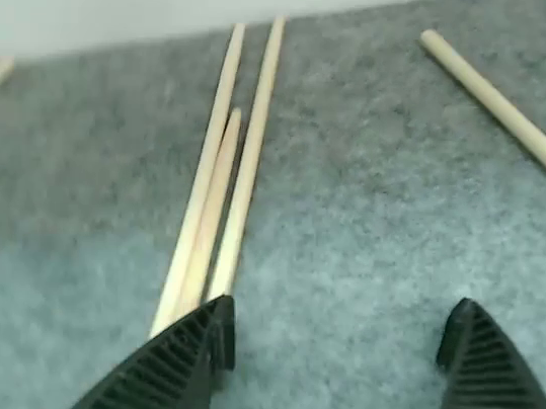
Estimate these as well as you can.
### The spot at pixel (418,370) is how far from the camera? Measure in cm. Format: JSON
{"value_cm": 13.8}

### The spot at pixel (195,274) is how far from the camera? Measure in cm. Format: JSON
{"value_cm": 16.2}

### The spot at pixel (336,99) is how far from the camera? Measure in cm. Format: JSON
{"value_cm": 20.7}

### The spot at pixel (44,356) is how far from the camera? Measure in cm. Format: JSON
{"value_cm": 15.6}

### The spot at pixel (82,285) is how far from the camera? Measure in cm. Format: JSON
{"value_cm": 16.9}

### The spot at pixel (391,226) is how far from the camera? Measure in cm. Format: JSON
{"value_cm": 16.6}

